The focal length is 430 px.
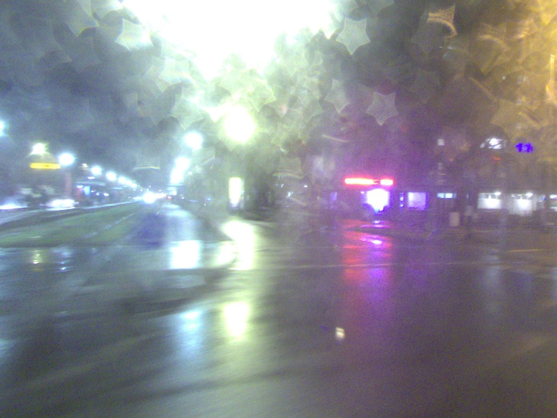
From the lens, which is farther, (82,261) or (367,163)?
(367,163)

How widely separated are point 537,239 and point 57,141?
7137 centimetres

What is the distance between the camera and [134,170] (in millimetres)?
6416

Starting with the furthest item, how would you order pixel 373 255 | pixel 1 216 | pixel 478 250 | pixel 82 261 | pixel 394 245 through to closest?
pixel 1 216 > pixel 394 245 > pixel 478 250 > pixel 373 255 > pixel 82 261

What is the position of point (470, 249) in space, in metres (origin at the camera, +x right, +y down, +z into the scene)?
(6.23, 1.27, 13.62)

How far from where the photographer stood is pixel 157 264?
9169mm

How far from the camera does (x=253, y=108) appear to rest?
189 ft

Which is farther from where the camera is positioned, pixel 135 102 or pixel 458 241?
pixel 458 241

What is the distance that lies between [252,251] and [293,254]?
1.25 m

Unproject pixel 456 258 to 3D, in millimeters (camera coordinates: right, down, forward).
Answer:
(4946, 1299, 11650)

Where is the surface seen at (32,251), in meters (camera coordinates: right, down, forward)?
(-6.49, 1.07, 11.51)

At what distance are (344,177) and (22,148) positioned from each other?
42987mm

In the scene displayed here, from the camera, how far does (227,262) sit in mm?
9893

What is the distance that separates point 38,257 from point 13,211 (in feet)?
54.1

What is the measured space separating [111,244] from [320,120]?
52935 mm

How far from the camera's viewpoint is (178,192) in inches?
262

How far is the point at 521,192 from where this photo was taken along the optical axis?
52.1 meters

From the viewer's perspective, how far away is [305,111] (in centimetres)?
5310

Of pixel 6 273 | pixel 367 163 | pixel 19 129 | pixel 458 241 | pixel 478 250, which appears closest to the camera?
pixel 6 273

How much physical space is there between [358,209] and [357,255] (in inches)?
1143

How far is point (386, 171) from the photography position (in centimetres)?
4707

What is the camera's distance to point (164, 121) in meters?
76.5
